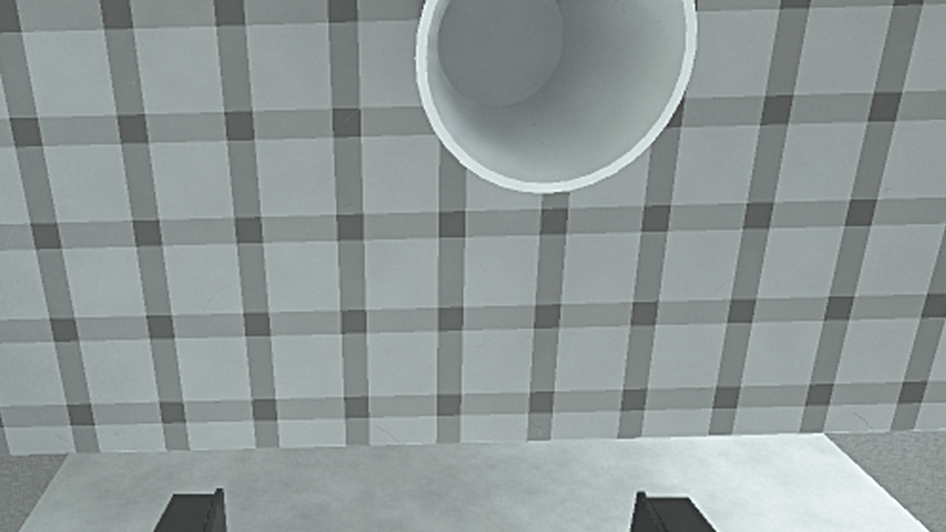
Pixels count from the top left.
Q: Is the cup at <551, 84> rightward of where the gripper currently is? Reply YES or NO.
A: YES.
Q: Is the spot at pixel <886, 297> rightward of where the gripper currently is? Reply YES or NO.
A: YES.
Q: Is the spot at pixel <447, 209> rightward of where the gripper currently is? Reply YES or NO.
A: YES.
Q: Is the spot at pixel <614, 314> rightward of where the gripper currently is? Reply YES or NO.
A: YES.
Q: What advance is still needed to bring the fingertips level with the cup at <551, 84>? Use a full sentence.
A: Measured along the approach axis, the fingertips are short of the cup at <551, 84> by 235 mm.
